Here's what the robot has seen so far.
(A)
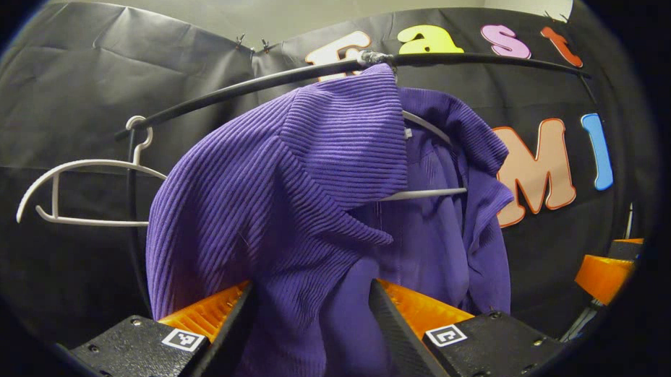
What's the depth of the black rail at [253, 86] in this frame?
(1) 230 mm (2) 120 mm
(1) 230 mm
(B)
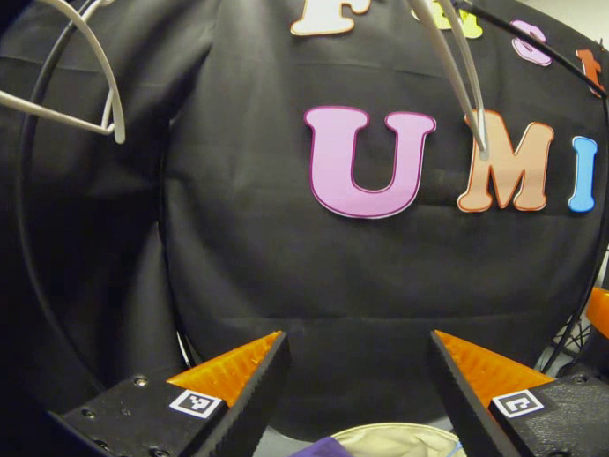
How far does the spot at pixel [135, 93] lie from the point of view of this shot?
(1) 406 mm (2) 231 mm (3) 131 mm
(1) 406 mm
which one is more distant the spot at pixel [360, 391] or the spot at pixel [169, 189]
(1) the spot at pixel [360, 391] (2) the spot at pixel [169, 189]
(1) the spot at pixel [360, 391]
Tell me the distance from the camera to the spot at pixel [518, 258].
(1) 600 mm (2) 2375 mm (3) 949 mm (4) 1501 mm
(1) 600 mm
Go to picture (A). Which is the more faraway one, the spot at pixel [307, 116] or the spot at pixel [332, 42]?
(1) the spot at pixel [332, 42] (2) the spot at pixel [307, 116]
(1) the spot at pixel [332, 42]
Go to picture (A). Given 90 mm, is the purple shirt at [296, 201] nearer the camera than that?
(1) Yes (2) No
(2) No
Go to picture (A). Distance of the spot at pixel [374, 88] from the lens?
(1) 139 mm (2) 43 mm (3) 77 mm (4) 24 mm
(1) 139 mm
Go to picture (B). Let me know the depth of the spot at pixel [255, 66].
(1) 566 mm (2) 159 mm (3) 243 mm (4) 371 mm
(1) 566 mm
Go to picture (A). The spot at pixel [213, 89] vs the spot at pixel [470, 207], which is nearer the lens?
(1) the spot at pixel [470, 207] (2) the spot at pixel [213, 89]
(1) the spot at pixel [470, 207]
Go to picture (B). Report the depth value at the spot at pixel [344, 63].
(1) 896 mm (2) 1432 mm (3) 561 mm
(3) 561 mm
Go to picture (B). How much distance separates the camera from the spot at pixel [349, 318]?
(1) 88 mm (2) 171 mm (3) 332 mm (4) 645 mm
(4) 645 mm
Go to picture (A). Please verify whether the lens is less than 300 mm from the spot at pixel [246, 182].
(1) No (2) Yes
(2) Yes
